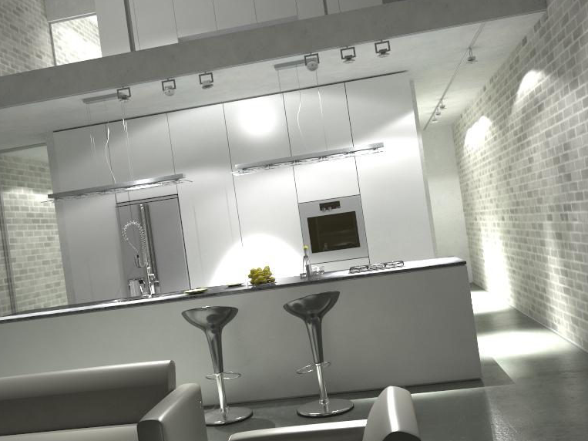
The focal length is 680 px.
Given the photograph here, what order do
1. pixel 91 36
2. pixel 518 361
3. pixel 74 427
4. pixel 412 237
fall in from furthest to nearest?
pixel 91 36
pixel 412 237
pixel 518 361
pixel 74 427

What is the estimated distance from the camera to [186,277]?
7.83 meters

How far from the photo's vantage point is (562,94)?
5.85 metres

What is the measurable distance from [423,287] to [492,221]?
15.8 ft

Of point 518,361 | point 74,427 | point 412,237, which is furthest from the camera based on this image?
point 412,237

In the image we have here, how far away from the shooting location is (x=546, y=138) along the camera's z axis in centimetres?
657

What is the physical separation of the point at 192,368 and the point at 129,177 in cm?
291

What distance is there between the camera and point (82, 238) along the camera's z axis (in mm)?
8017

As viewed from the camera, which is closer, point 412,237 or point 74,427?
point 74,427

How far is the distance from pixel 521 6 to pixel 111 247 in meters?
5.04

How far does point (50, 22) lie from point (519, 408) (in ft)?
31.7

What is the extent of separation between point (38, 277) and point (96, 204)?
1.56 meters

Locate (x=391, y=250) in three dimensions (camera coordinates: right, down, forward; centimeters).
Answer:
(107, 34, 761)

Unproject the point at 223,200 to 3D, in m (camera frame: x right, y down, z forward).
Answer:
(-0.82, -0.22, 7.82)

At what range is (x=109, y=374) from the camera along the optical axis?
429 cm

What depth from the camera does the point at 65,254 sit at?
26.4 feet

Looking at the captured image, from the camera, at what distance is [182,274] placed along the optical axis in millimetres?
7835

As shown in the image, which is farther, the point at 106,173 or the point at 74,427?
the point at 106,173

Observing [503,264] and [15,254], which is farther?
[503,264]

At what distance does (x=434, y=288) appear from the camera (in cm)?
568

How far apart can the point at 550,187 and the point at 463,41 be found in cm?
163

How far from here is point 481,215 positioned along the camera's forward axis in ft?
36.3

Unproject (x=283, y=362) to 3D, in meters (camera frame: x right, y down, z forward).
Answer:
(-0.09, 1.22, 5.83)
